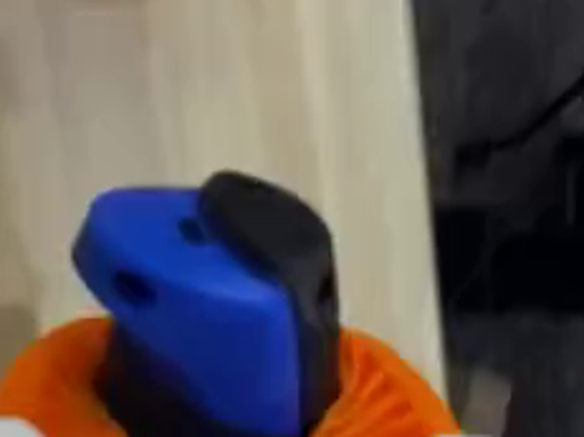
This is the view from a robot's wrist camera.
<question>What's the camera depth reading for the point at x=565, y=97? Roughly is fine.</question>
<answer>2282 millimetres.</answer>
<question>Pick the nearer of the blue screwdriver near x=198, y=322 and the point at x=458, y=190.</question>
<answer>The blue screwdriver near x=198, y=322.</answer>
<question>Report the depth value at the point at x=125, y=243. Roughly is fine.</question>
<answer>152 millimetres.</answer>
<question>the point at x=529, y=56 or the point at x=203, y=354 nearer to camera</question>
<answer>The point at x=203, y=354.</answer>
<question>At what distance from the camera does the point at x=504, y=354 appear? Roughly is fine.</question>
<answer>2384 millimetres.</answer>
